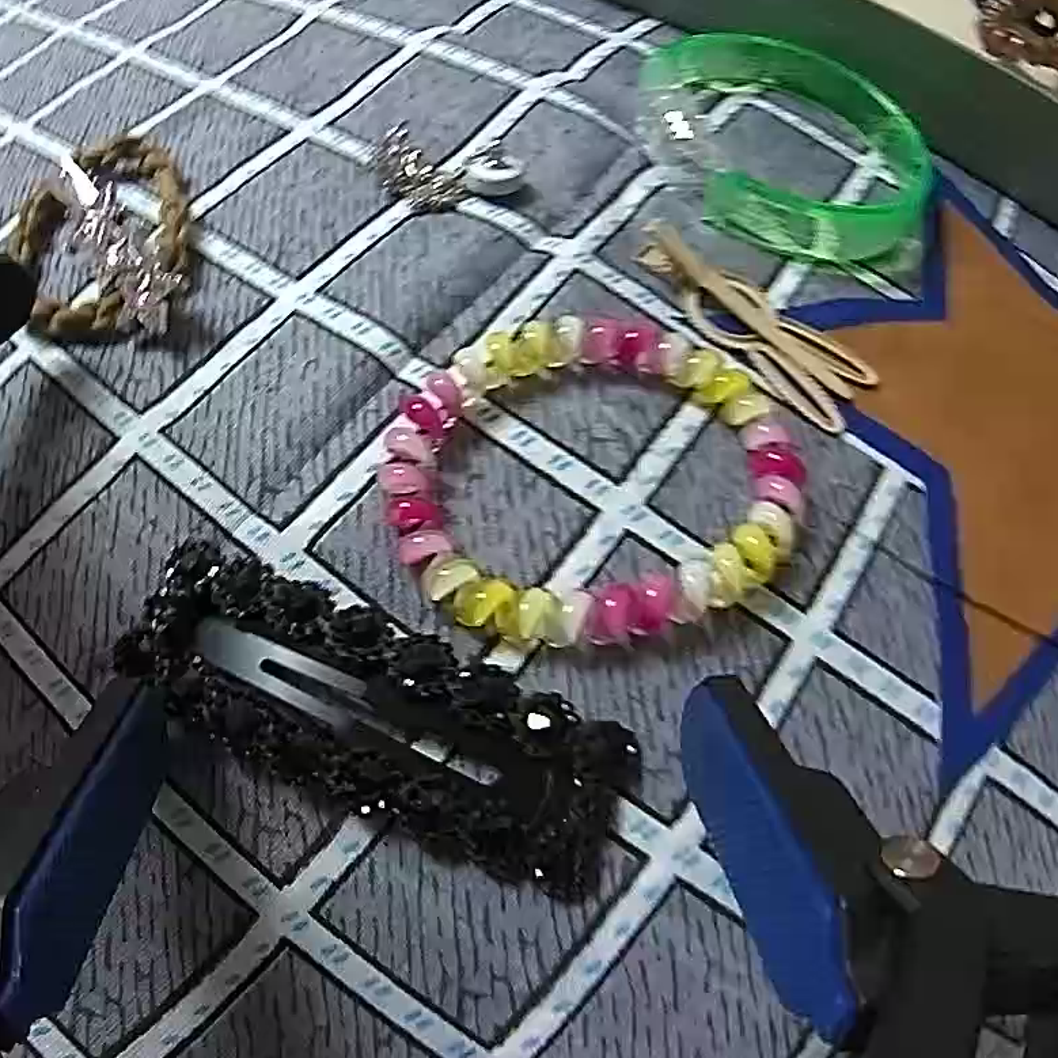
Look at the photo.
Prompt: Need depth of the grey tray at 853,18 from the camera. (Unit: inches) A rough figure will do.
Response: 7

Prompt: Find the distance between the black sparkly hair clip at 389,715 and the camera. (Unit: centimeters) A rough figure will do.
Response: 12

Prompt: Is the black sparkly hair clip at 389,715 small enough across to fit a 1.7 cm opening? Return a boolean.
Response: false

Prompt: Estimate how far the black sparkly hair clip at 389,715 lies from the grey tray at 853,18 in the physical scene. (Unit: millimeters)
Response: 201

